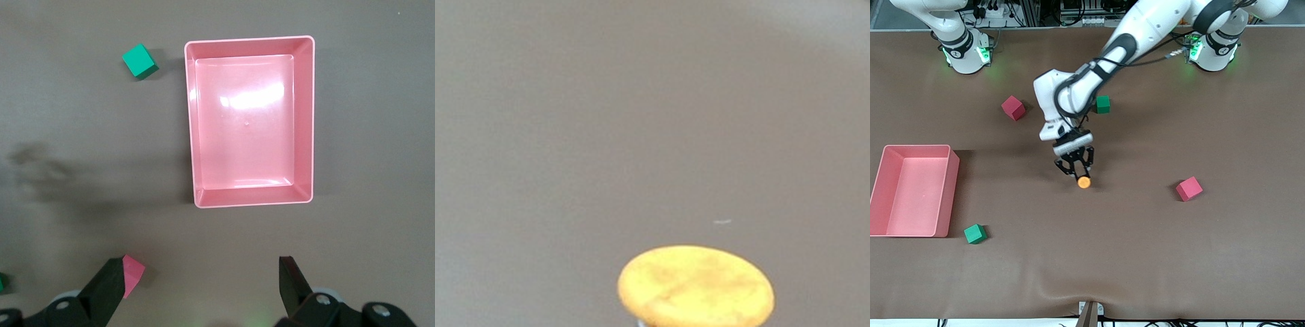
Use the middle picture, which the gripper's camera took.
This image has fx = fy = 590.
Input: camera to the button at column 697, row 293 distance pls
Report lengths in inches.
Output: Roughly 5.3 inches
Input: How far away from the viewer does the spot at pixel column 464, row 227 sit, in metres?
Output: Roughly 0.314 metres
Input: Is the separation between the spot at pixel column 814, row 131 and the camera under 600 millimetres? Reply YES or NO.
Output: YES
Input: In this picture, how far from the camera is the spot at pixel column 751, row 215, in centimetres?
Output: Roughly 31.5 centimetres
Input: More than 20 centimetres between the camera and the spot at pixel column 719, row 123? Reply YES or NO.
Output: YES
